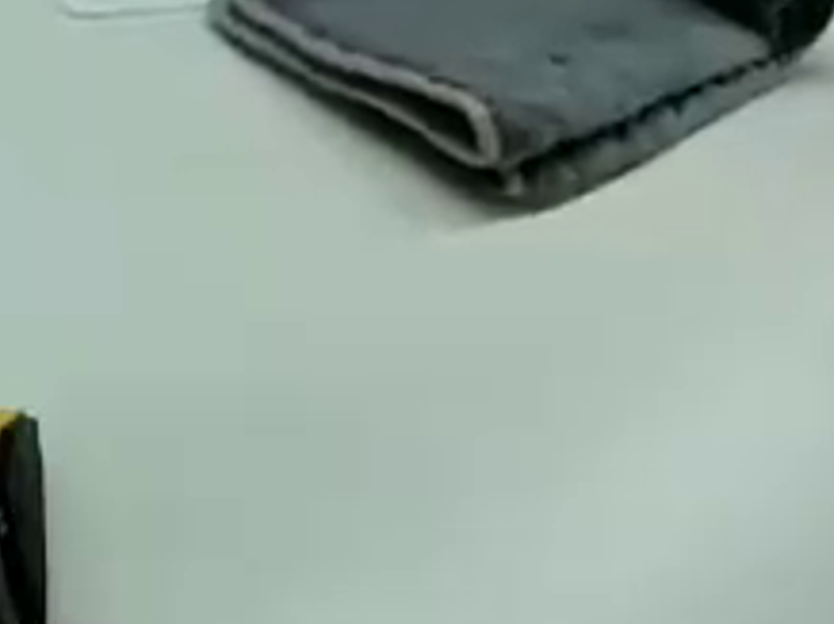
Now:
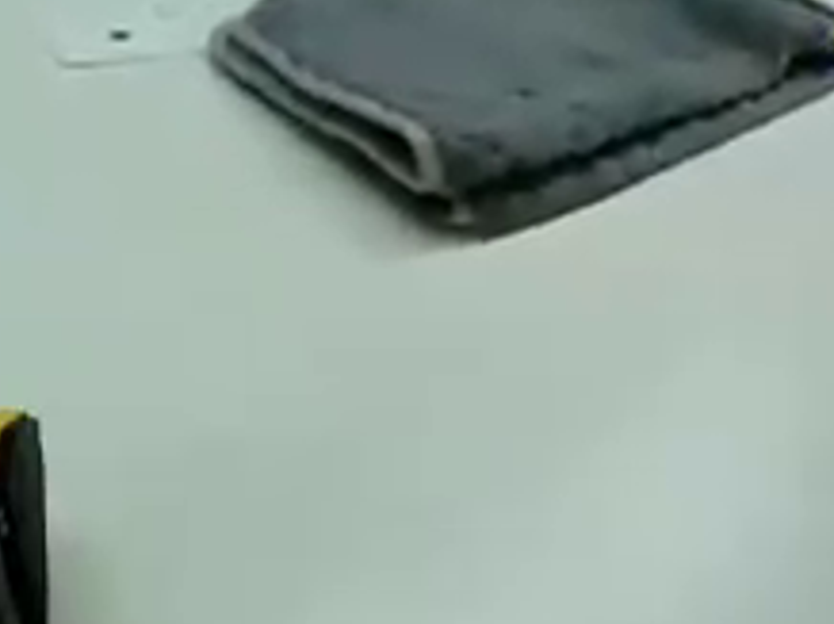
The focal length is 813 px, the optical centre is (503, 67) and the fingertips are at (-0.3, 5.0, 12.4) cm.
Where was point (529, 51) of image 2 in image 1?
[556, 18]
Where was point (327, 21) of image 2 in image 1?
out of view
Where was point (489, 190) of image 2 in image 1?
[541, 161]
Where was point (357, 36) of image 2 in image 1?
[382, 3]
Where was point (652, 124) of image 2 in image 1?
[679, 91]
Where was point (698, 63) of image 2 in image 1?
[720, 33]
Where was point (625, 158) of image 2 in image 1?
[656, 126]
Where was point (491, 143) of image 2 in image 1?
[550, 115]
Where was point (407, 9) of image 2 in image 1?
out of view
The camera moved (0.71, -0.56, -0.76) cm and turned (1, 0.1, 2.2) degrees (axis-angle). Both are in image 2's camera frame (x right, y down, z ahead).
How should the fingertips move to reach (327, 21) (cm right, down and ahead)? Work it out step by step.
Same point in image 1: out of view, so can't triangulate
Estimated depth ≈ 30.9 cm
Right of the camera = (x - centre x) · depth / focal length = (327 - 503) · 30.9 / 813 = -6.7 cm
Down from the camera = (y - centre y) · depth / focal length = (21 - 67) · 30.9 / 813 = -1.7 cm
Offset = (right, down, depth) - fingertips = (-6.7, -1.7, 30.9) - (-0.3, 5.0, 12.4) = (-6.4, -6.7, 18.5) cm
Between the fingers? no
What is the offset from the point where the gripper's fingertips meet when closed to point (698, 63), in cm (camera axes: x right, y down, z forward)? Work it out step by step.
Same point in image 1: (720, 33)
Lens distortion: too large to triangulate
Estimated depth ≈ 34.2 cm
Right of the camera ≈ 8.4 cm
Down from the camera ≈ -0.2 cm
Offset = (right, down, depth) - fingertips = (8.4, -0.2, 34.2) - (-0.3, 5.0, 12.4) = (8.7, -5.2, 21.8) cm
Between the fingers? no
